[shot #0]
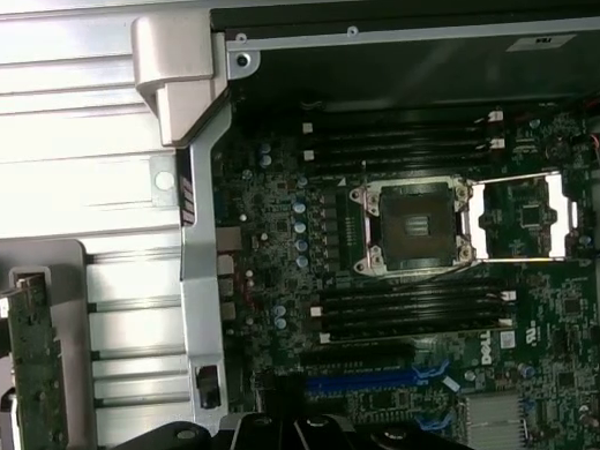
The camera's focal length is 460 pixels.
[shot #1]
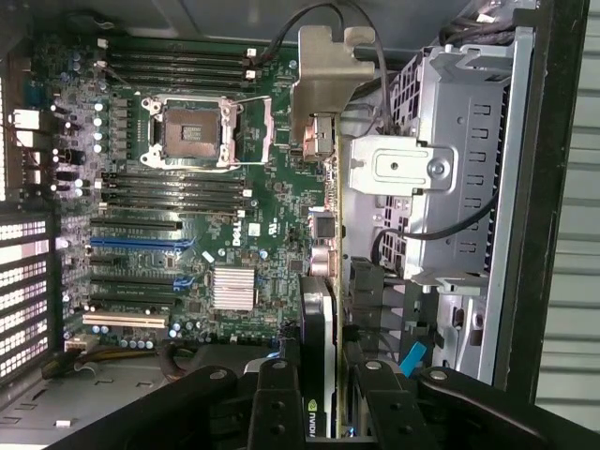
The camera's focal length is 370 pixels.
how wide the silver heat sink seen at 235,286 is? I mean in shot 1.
~42 millimetres.
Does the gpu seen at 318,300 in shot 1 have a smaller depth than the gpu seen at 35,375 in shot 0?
Yes.
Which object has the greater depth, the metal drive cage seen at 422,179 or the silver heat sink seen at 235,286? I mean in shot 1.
The silver heat sink.
